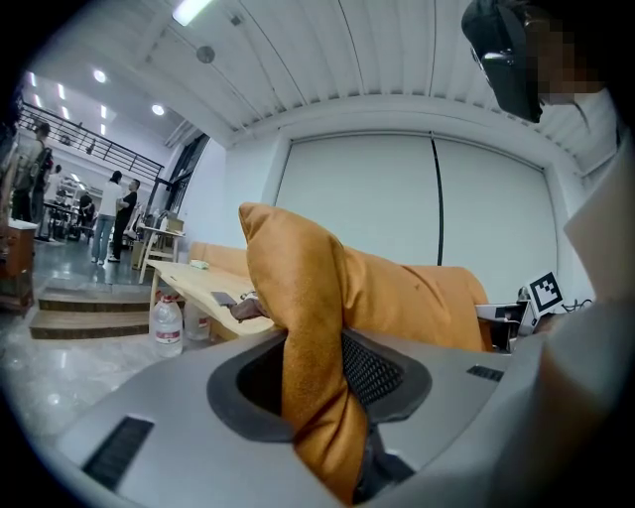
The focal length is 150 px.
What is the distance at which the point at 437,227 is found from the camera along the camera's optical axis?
108.0cm

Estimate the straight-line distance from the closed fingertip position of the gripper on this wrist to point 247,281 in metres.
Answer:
1.24

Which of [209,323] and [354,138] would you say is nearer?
[209,323]

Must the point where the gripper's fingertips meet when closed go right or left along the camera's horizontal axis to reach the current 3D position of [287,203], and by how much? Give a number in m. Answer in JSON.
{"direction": "left", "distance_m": 0.351}

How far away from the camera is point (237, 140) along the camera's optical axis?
1907 mm

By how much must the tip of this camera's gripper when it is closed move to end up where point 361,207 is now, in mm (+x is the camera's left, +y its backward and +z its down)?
(-408, -1228, -491)

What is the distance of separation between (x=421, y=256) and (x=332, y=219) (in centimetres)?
86.0

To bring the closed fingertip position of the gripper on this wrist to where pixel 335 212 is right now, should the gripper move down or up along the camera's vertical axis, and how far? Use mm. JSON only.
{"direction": "up", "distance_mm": 460}

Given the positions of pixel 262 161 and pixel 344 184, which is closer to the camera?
pixel 344 184

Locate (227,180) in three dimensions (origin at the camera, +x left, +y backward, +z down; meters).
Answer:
(1.291, -1.842, -1.076)

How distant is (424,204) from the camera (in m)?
1.14

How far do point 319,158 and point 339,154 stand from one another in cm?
23.9

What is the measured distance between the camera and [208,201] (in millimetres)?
1943

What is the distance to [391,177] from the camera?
1276 millimetres

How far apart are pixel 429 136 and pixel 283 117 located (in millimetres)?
1799

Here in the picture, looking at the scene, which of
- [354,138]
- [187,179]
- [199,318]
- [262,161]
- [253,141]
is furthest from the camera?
[187,179]

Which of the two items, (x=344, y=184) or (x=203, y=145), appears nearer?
(x=344, y=184)

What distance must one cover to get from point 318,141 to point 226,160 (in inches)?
60.28

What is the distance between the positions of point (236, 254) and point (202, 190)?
1698mm

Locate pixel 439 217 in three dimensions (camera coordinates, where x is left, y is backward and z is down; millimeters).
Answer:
(-1068, -1082, -323)

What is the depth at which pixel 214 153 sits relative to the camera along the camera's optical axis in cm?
221.8

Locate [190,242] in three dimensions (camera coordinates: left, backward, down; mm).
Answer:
(2005, -1962, -189)

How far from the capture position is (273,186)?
64.38 inches

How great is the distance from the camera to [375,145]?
4.506 ft

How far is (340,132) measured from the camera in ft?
4.97

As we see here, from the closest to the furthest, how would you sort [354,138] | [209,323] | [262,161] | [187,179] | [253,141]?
[209,323]
[354,138]
[262,161]
[253,141]
[187,179]

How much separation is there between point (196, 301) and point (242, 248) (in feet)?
3.17
